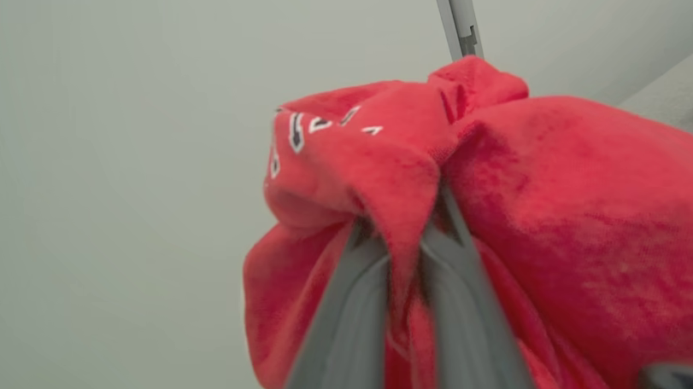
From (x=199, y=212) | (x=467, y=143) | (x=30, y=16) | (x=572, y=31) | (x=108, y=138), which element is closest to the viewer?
(x=467, y=143)

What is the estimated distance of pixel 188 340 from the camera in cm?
65.5

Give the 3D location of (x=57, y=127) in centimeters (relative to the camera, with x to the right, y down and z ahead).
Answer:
(-32.1, -7.7, 51.2)

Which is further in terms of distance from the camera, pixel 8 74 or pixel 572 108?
pixel 8 74

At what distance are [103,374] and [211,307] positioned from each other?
14.8 centimetres

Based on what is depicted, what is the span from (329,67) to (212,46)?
0.531 feet

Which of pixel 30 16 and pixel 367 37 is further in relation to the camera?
pixel 367 37

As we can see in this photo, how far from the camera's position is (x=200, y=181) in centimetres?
59.7

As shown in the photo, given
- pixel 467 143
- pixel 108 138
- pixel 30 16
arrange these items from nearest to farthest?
pixel 467 143, pixel 30 16, pixel 108 138

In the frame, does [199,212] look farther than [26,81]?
Yes

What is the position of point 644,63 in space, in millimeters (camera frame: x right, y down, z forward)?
(809, -354, 990)

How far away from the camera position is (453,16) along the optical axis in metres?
0.70

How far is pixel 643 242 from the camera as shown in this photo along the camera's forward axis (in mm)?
81

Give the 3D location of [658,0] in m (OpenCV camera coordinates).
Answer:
(0.825, -0.516, 0.940)

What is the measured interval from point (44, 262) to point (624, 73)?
1.21 m

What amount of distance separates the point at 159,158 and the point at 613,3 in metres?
1.00

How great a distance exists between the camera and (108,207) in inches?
22.04

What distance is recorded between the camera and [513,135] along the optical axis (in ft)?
0.30

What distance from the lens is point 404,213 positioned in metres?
0.08

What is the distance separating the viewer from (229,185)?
2.018 feet

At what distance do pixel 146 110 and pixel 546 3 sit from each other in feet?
2.46

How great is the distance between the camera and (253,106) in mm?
595

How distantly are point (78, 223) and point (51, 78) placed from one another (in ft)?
0.56
